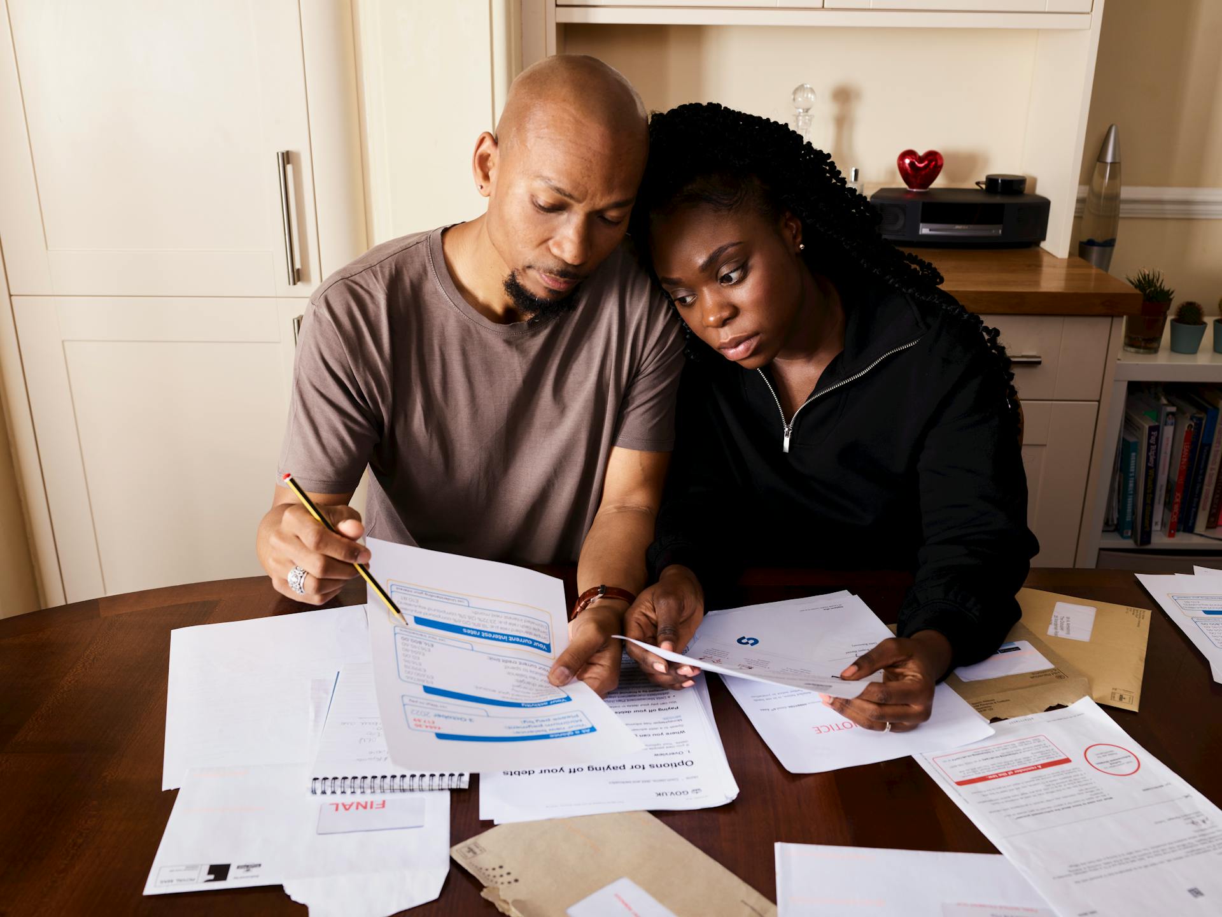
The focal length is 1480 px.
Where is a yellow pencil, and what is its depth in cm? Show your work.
Pixel: (331, 528)
Opposite edges: (284, 474), (402, 619)
Size in pixels = sqrt((402 - 284)^2 + (619 - 474)^2) = 187 px
Physical size: about 16.0 cm
Depth = focal length * physical size / size in pixels = 1480 * 16.0 / 187 = 126.6 cm
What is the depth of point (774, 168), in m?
1.486
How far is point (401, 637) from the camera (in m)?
1.234
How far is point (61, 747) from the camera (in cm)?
121.1
